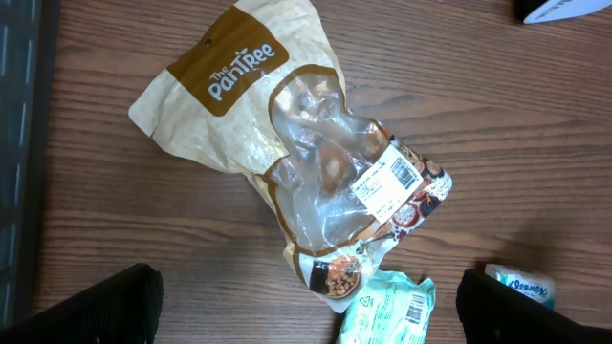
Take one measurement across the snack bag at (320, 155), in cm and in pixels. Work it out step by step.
Real size ≈ 20.7 cm
Opposite edges: (200, 42), (404, 235)
Size in the image = √((404 - 200)² + (235 - 42)²) = 281 px
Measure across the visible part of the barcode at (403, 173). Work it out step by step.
Real size ≈ 2.2 cm
Opposite edges: (394, 162), (413, 183)
Size in the image = √((413 - 394)² + (183 - 162)²) = 28 px
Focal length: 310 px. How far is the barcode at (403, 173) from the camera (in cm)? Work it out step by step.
Depth = focal length · real size / size in the image = 310 · 2.2 / 28 = 24.4 cm
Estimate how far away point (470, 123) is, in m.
0.282
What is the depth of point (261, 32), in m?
0.210
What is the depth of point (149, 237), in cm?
24.1
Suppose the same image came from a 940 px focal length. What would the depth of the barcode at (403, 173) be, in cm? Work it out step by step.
Depth = focal length · real size / size in the image = 940 · 2.2 / 28 = 73.9 cm
